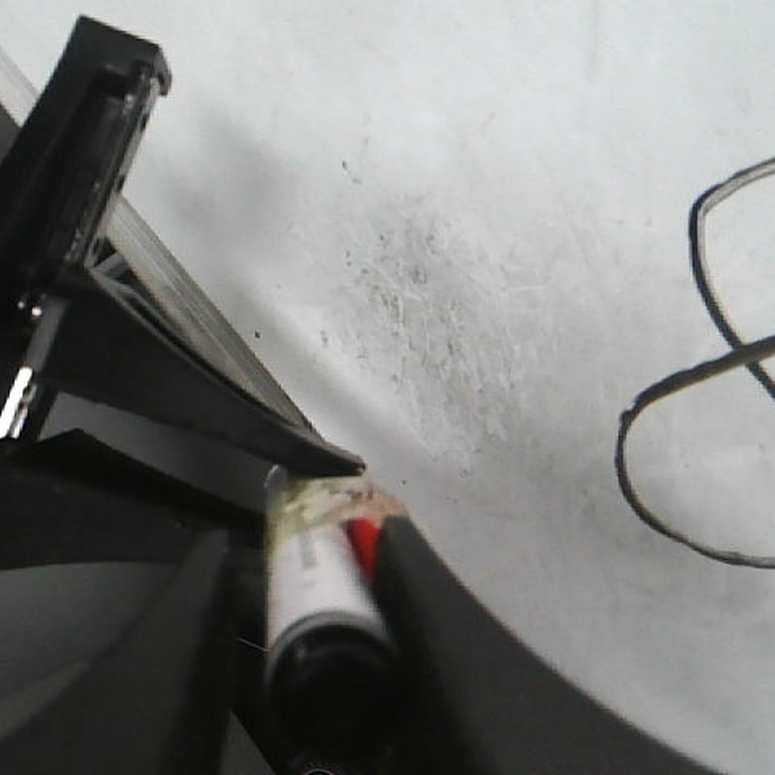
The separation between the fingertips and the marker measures 0.036m.
